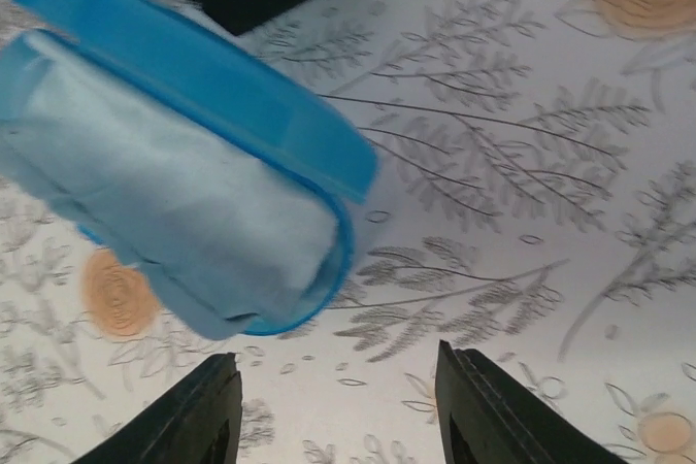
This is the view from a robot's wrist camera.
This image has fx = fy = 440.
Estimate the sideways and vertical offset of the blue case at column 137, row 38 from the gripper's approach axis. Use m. 0.041 metres to the left, 0.067 metres up
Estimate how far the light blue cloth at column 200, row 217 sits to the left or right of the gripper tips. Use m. 0.056 metres to the left
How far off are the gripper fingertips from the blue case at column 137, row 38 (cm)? 8.0 centimetres
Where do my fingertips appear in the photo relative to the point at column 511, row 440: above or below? above
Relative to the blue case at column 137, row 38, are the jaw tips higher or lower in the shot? lower
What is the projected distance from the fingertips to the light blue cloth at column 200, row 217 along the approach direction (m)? 0.077 metres
